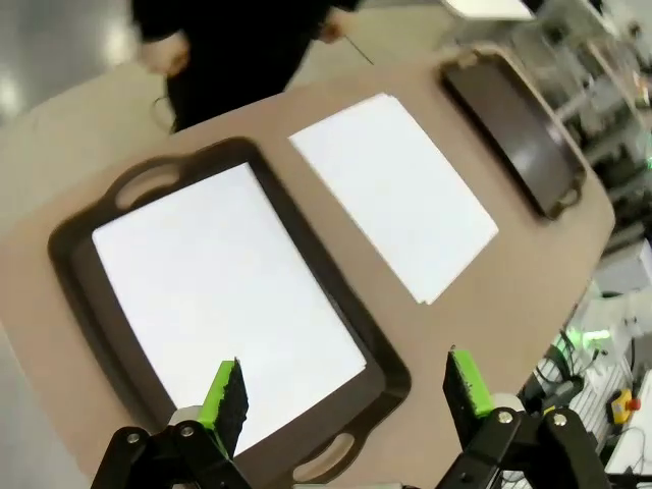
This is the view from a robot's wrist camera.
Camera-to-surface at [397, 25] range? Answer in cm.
210.9 cm.
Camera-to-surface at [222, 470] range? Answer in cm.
7.6 cm.
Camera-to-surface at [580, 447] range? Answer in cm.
7.2 cm.
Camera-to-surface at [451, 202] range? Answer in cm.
57.2 cm.
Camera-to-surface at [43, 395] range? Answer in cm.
30.0 cm.
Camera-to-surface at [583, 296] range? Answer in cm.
83.6 cm.
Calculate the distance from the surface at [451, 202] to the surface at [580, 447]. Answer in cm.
53.7 cm.
